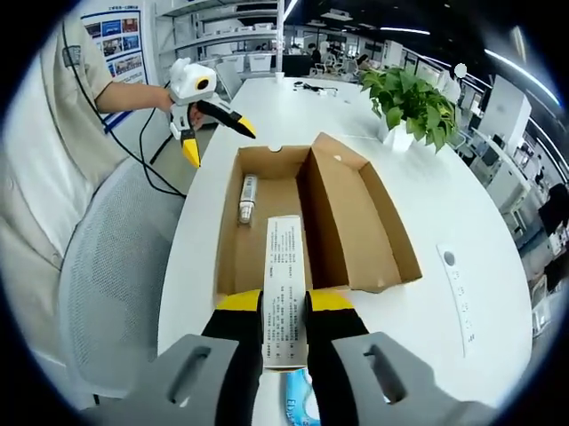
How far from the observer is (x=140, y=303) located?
0.721ft

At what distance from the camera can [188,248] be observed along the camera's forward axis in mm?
312

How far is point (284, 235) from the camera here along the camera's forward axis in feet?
0.445

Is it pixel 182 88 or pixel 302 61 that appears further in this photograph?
pixel 302 61

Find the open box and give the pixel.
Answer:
[267, 226]

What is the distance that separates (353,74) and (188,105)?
6325mm

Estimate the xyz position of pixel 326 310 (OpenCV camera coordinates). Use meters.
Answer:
(0.022, 0.052, 0.085)

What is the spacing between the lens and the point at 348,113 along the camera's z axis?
0.772m

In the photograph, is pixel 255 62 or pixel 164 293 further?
pixel 255 62

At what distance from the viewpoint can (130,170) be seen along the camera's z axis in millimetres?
262

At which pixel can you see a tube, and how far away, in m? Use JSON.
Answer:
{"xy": [246, 197], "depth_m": 0.354}

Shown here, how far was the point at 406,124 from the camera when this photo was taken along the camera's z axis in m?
0.422

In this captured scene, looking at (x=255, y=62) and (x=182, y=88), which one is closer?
(x=182, y=88)

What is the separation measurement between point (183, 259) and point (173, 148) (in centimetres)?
216.1

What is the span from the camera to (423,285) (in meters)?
0.266

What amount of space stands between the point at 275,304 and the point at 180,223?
1.058 ft

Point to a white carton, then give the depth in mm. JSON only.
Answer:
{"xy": [284, 287], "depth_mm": 110}

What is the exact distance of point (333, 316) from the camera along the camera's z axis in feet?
0.257

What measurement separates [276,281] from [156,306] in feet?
0.988

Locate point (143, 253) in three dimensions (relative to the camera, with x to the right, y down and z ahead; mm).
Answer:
(-264, 82, 270)
